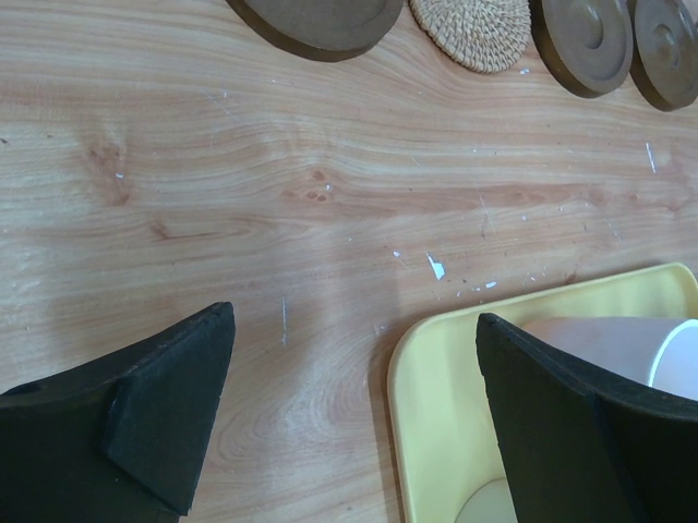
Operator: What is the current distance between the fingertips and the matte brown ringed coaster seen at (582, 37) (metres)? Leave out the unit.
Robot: 0.302
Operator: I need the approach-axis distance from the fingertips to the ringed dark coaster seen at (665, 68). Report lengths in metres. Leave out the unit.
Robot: 0.290
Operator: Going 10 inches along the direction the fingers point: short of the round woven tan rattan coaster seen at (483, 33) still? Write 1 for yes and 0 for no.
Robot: 0
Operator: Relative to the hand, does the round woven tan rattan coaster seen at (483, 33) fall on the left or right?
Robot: right
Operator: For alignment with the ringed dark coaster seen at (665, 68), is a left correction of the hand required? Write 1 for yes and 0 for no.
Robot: 0
